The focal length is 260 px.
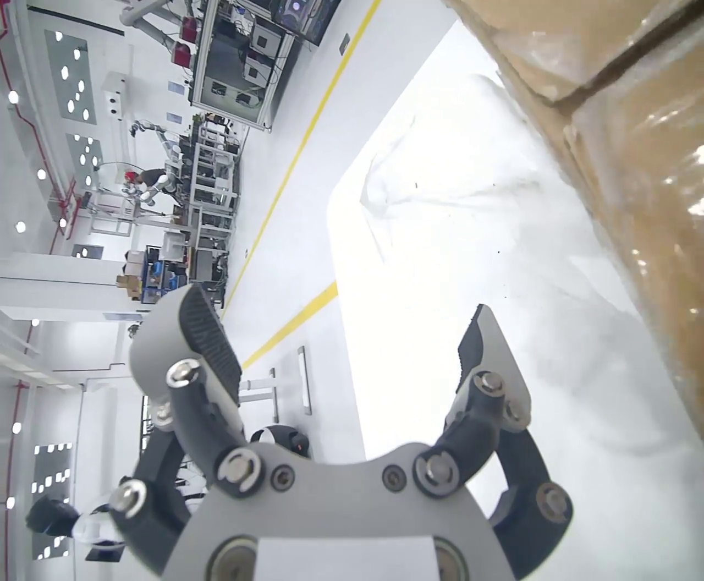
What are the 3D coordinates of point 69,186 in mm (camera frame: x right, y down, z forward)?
(-5825, -2260, 5149)

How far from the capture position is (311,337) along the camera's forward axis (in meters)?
1.870

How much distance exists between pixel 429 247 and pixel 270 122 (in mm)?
3695

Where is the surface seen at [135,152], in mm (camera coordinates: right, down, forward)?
(-4130, -2788, 4960)

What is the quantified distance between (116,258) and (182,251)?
1604 mm

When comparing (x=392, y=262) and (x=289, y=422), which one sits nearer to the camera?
(x=392, y=262)

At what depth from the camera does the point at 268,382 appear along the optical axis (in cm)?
175.3

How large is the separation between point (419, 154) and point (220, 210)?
503.8cm

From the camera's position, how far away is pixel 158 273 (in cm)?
493.7

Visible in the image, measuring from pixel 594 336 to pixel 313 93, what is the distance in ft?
8.754

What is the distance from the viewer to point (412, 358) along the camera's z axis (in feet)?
1.005

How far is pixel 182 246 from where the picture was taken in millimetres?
4951

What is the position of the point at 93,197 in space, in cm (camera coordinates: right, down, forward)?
(-496.9, -189.6, 491.8)

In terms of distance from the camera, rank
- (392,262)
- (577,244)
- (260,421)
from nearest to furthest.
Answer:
(577,244) < (392,262) < (260,421)

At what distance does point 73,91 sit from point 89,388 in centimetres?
598.1

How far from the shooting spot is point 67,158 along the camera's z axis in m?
5.000

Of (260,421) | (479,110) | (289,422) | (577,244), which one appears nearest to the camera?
(577,244)

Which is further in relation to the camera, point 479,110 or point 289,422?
point 289,422

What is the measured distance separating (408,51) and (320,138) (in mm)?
893

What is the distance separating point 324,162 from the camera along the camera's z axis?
190.7 centimetres

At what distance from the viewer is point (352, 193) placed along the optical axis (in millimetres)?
439

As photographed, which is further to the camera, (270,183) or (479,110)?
(270,183)

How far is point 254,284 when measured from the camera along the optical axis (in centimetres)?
320.6
